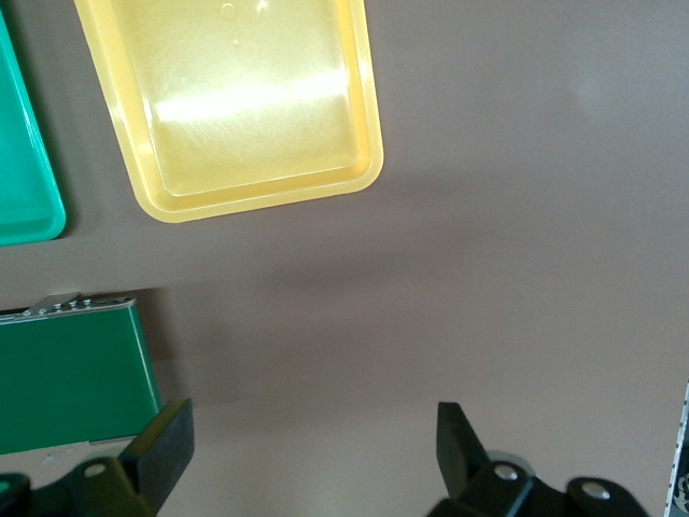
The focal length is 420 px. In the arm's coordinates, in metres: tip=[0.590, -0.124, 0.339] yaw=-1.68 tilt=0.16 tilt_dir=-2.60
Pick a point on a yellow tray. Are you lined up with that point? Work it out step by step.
Yellow tray: at (242, 105)
Where the gripper would land: (305, 241)
Gap right in the picture ~ -0.062 m
Gap up in the picture ~ 0.152 m
Picture right, in the arm's axes = (cos(yaw), sin(yaw)) = (cos(-1.68), sin(-1.68)) = (-0.109, -0.994)
Picture up, in the arm's axes = (-sin(yaw), cos(yaw)) = (0.994, -0.109)
Move = gap right * picture right + gap up * picture up = -0.062 * (-0.109, -0.994) + 0.152 * (0.994, -0.109) = (0.158, 0.045) m
Goal = tip + move = (0.590, -0.124) + (0.158, 0.045) = (0.748, -0.079) m
Distance to move = sqrt(0.158**2 + 0.045**2) = 0.164 m
Lined up (within 0.02 m)? 0.164 >= 0.02, so no
